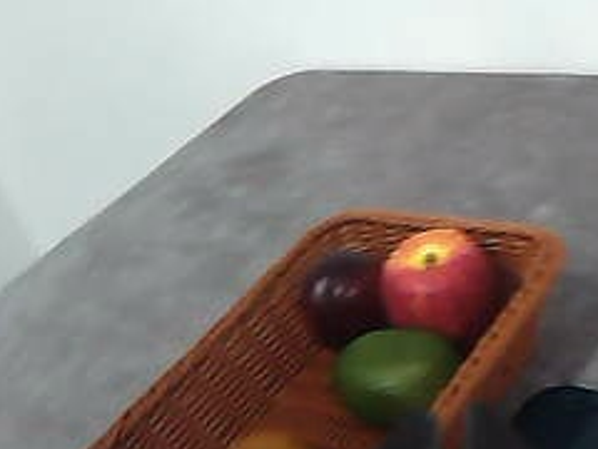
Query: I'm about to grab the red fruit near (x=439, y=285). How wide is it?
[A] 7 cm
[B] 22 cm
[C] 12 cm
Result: A
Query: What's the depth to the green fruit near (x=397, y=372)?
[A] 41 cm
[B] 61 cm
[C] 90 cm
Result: B
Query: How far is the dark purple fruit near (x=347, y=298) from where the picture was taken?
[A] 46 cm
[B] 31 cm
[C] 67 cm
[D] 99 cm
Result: C
